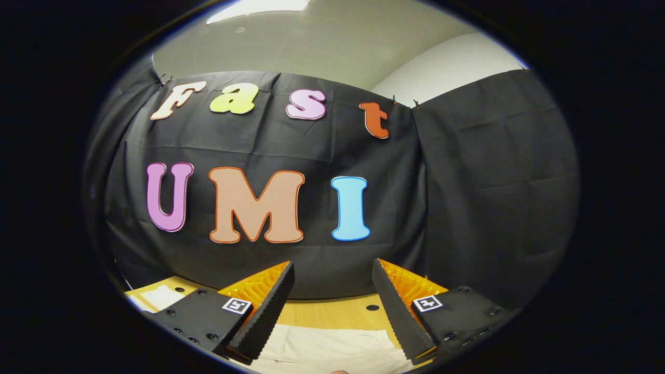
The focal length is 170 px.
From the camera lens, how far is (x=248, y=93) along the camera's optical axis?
591 millimetres

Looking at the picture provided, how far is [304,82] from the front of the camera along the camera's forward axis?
70.9 centimetres

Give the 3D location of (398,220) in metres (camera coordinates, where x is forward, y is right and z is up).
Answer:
(0.736, 0.309, -0.158)

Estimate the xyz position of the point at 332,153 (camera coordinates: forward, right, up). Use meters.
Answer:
(0.678, -0.001, 0.178)

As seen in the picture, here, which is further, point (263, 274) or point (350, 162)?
point (350, 162)

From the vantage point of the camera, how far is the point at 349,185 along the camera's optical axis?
2.223 ft

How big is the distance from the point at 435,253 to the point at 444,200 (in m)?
0.341

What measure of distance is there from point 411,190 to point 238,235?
0.829 meters

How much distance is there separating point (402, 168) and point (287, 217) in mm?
621

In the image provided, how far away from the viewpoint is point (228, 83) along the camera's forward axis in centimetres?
55.8

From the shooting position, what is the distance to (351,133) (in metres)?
0.732

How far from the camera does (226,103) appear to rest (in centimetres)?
54.7

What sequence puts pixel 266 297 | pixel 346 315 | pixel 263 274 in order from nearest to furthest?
pixel 266 297, pixel 263 274, pixel 346 315

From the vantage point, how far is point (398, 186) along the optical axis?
2.522ft

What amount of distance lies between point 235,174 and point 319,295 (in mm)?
668

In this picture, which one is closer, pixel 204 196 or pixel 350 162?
pixel 204 196

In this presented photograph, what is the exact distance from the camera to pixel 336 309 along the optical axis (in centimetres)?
52.5

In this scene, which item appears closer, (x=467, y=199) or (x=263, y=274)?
(x=263, y=274)

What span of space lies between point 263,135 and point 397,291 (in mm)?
689

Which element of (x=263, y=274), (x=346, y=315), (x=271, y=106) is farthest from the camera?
(x=271, y=106)

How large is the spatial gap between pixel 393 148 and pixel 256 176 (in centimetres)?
68.0

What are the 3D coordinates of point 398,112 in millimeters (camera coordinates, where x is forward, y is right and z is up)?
(913, 425, 582)

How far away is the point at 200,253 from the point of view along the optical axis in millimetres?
447
